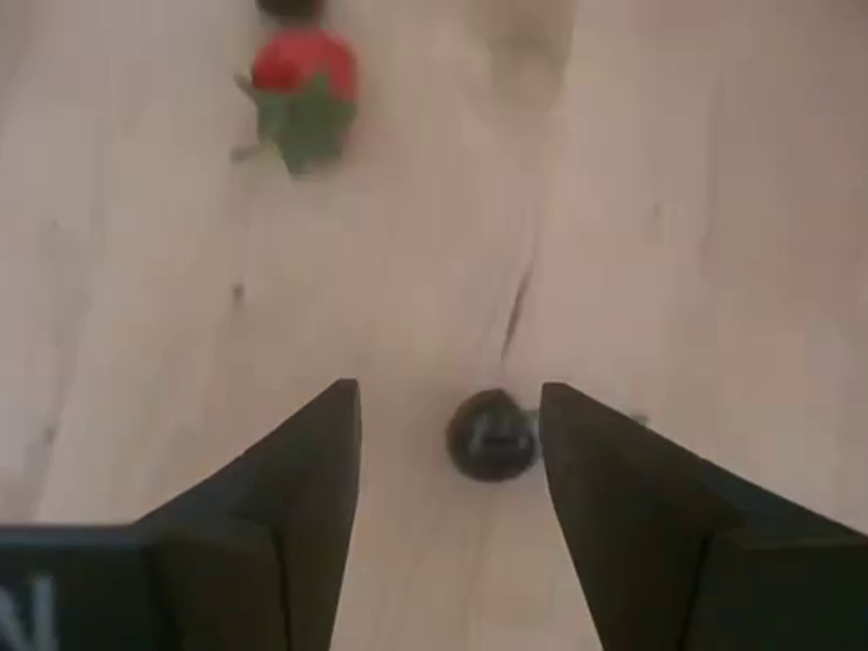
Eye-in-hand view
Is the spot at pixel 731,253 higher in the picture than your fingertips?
yes

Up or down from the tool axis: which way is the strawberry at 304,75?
up

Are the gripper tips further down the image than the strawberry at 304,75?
yes

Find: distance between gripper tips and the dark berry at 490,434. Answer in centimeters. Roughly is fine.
5

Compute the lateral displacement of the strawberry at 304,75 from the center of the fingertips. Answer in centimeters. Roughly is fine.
left: 4

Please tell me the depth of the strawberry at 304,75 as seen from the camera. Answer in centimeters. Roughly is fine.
17

